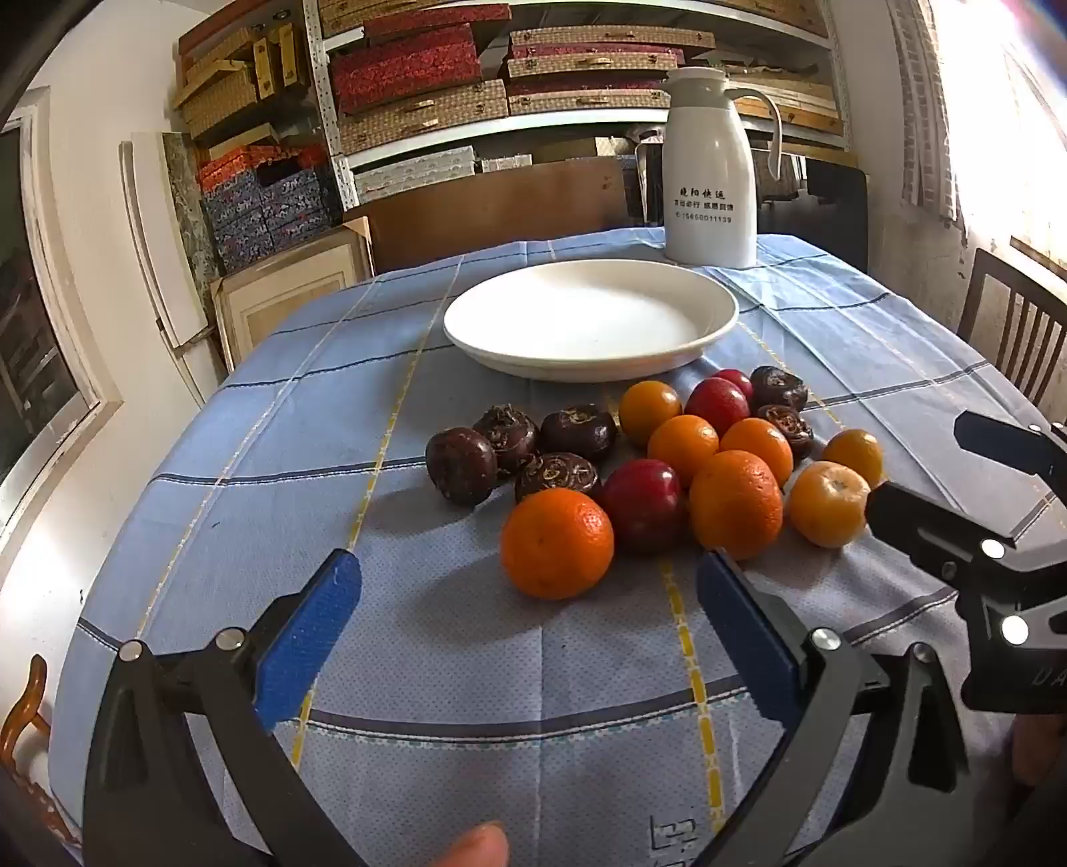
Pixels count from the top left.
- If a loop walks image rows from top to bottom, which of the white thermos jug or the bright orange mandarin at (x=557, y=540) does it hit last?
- The bright orange mandarin.
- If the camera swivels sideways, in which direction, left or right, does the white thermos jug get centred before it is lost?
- Right.
